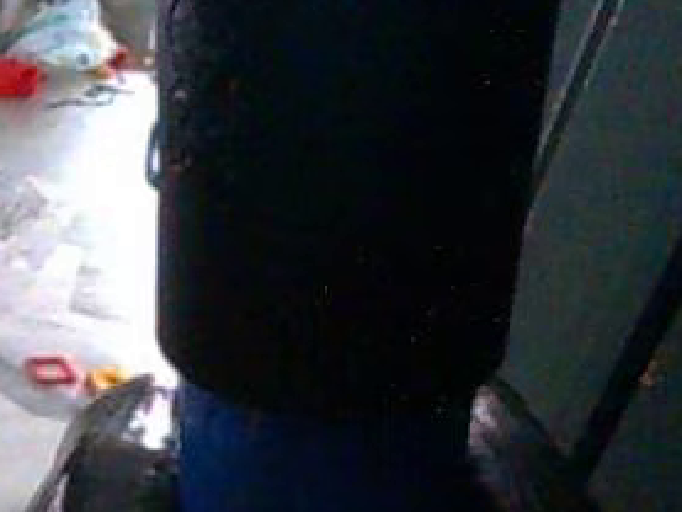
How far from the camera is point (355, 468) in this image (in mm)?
61

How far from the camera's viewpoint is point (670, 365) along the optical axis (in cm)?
38.2

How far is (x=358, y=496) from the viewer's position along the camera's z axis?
0.203 feet

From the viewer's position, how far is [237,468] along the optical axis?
6.2 cm

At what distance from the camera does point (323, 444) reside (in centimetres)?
6.0

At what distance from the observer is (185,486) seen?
66mm

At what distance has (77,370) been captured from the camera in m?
1.471

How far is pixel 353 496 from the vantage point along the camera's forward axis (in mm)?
62

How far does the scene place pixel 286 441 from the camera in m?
0.060
